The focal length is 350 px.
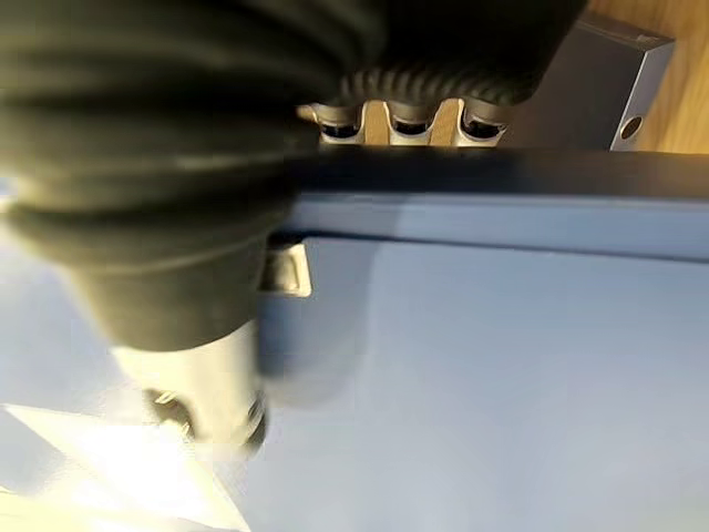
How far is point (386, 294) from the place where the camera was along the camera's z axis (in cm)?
8.7

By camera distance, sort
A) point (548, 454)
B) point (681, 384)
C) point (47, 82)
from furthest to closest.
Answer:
point (548, 454)
point (681, 384)
point (47, 82)

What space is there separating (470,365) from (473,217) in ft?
0.14

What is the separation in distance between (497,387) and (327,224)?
0.07 meters

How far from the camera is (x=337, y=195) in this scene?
7.5 centimetres

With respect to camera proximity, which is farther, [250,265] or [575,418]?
[575,418]

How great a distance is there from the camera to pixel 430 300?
3.39 inches

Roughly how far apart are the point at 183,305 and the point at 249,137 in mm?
31

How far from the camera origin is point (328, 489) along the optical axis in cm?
16.4

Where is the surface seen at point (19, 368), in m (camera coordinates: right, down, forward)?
(-0.130, 0.035, 0.143)

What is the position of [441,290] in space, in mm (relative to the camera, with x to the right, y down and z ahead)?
(25, 2, 84)

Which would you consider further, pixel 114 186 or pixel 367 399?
pixel 367 399

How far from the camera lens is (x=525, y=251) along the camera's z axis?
7.6 cm

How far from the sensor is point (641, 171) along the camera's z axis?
0.261 feet

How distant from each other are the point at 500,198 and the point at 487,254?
0.01 meters

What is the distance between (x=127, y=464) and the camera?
179mm

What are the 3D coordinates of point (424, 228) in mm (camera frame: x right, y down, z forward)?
(19, -12, 76)

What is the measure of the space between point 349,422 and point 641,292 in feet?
0.29

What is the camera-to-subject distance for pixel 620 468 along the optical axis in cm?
11.9

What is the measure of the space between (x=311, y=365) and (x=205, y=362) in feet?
0.12

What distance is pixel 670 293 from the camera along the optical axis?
0.08m

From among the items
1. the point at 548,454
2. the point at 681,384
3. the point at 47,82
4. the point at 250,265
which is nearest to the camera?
the point at 47,82

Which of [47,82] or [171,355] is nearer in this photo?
[47,82]
